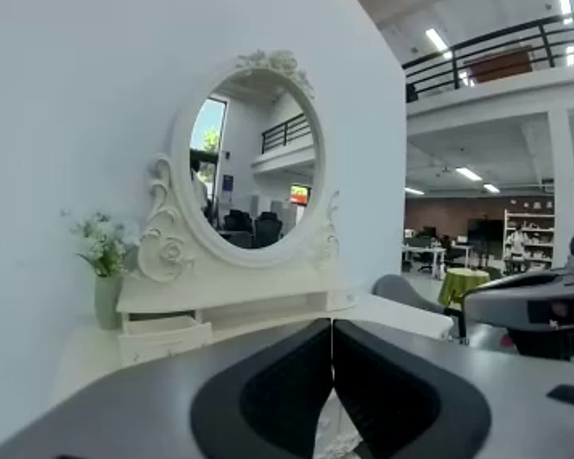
[request] How far off is the point at 520,203 from whoever took this picture in m? Number only.
[reply] 4.44
[request] Range to the point at 526,45 in m? Number only.
[reply] 1.66
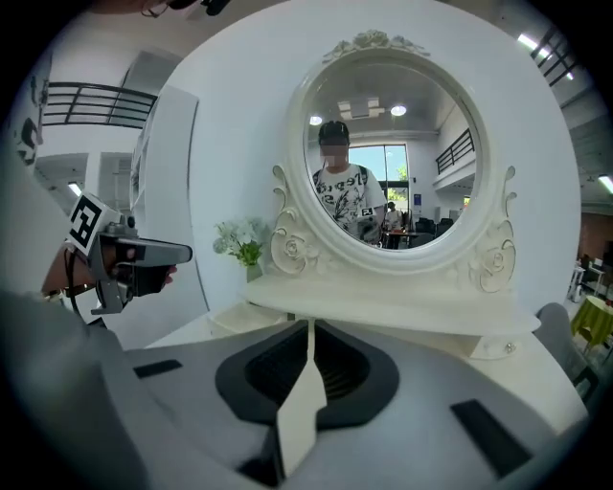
[request] How far off is the point at 297,309 from whoever took this picture in m? Number only.
[reply] 0.28
[request] Range to the point at 315,256 in m? Number only.
[reply] 0.37
